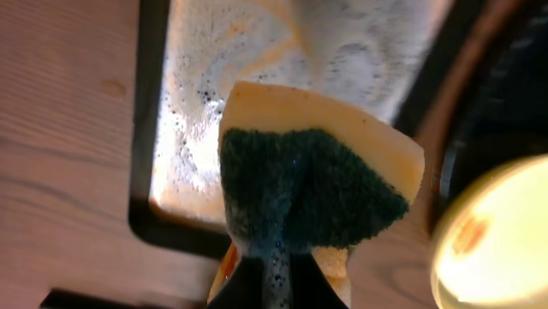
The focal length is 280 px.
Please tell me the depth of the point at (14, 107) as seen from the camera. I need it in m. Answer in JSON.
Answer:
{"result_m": 0.228}
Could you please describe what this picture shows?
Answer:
A blurry close-up shows a dark gripper at a green-and-orange sponge above a dark-rimmed tray with a messy, pale surface on a wooden table, with a pale round object at the right.
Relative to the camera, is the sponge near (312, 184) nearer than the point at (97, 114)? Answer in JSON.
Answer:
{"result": true}
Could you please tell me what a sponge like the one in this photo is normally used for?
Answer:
It is normally used for scrubbing and wiping surfaces or dishes clean.
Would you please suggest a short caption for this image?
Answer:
Sponge over a messy tray
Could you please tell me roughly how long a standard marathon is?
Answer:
About 42.2 kilometres (26.2 miles)
